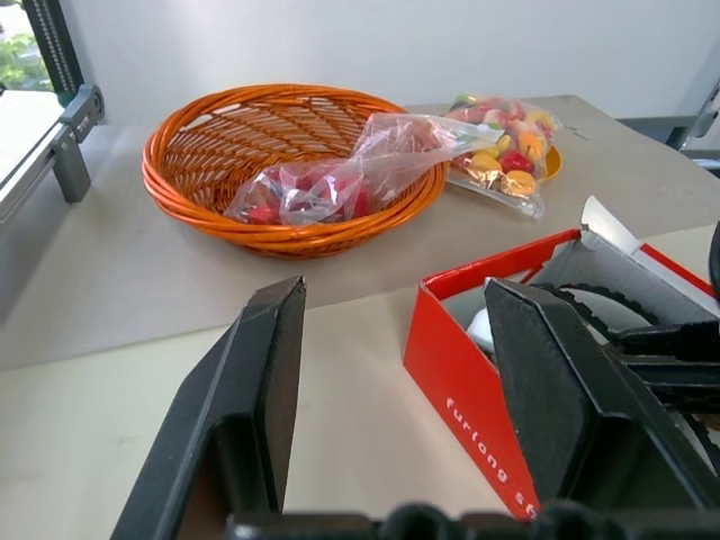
- Which of these two is further from the camera: the surface at [35, 458], the surface at [572, 379]? Return JSON.
- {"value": "surface at [35, 458]"}
- How far away from the viewer does the surface at [348, 241] sit? (in millimetres) A rough figure will do. Return JSON.
- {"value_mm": 355}
- How far is the surface at [35, 458] from the surface at [354, 160]? (in millimetres) A rough figure will do. Return JSON.
- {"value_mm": 276}
- How far away from the viewer does the surface at [354, 160] sit? (in millimetres) A rough figure will do. Return JSON.
- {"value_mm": 351}
- I need the actual distance from the surface at [572, 379] to the surface at [165, 363], not the on-screen one. (in millimetres) A rough figure will do. Return JSON.
- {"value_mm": 272}
